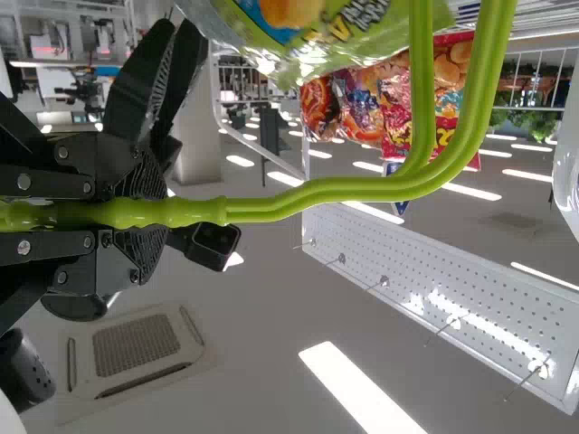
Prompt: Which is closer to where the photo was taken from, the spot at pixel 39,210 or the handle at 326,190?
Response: spot at pixel 39,210

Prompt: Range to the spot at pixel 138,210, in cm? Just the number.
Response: 14.8

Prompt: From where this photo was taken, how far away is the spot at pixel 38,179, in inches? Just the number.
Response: 4.1

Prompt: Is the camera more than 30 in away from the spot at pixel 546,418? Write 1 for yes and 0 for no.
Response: 1

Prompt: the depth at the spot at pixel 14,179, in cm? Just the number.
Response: 9.9

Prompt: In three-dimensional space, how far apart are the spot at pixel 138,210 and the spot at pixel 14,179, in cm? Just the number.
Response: 5.1

